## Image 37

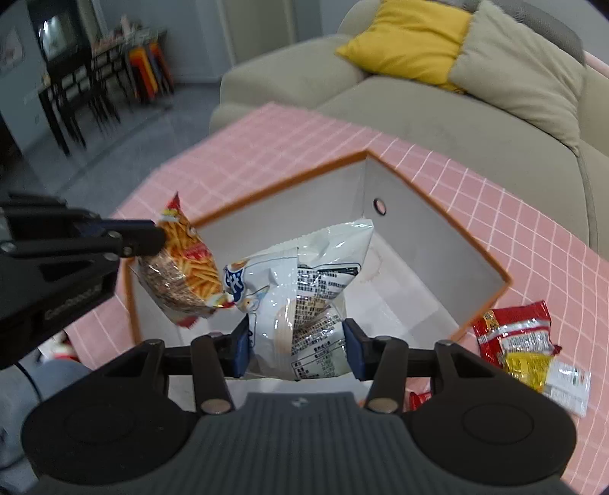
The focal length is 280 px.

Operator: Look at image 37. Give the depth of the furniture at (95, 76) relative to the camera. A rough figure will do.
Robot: Approximately 173 cm
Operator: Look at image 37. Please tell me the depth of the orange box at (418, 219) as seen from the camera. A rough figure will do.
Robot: Approximately 28 cm
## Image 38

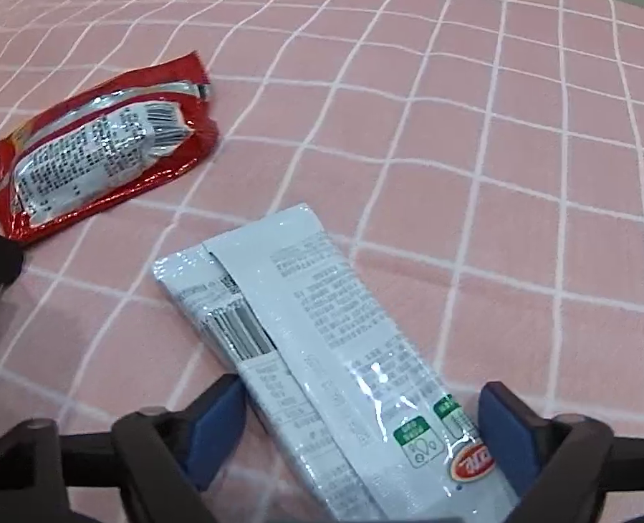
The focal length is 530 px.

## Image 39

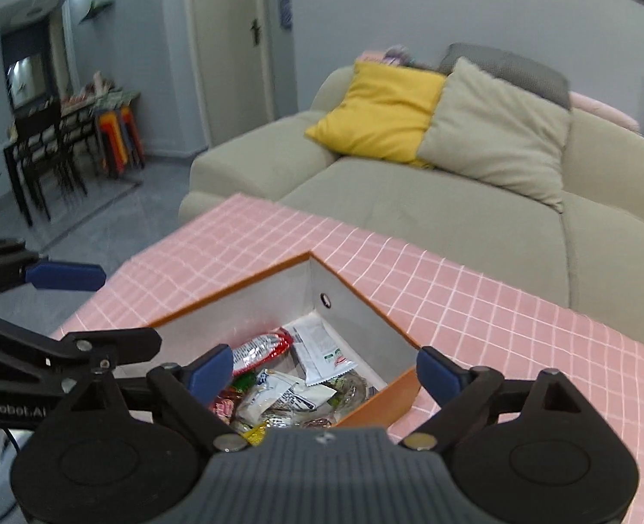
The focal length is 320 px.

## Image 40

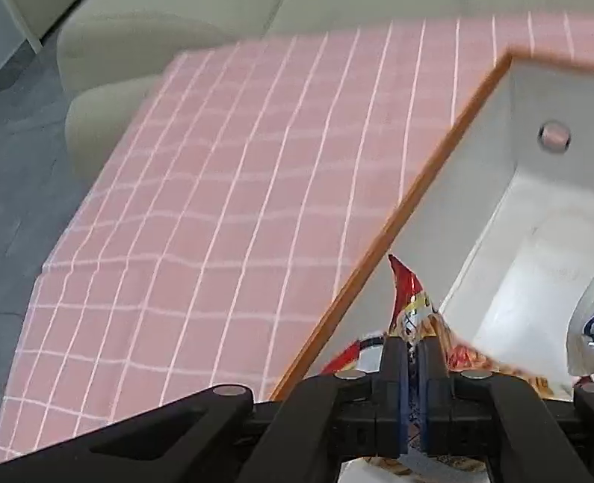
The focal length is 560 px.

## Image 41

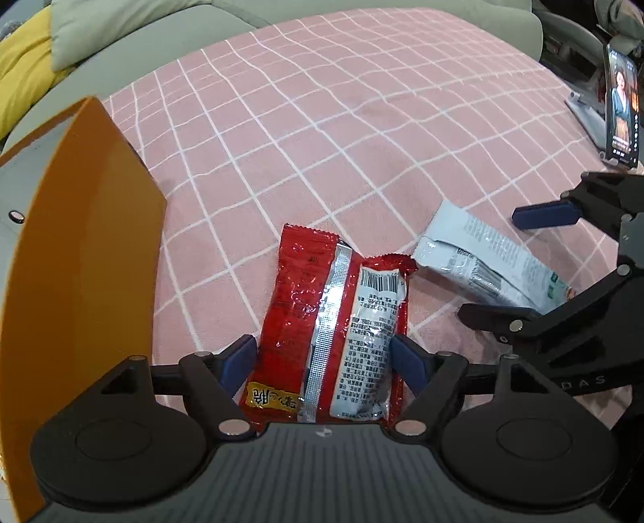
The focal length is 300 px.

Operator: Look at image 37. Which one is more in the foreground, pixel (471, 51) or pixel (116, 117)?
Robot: Pixel (471, 51)
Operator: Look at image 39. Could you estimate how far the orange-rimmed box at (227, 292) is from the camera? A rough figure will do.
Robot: Approximately 38 cm
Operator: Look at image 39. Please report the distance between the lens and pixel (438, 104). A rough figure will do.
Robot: Approximately 86 cm
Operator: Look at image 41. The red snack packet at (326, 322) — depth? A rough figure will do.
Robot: Approximately 13 cm
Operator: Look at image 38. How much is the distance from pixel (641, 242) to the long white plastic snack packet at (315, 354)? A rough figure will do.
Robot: Approximately 14 cm
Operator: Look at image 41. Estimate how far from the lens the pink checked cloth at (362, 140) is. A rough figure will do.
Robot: Approximately 23 cm
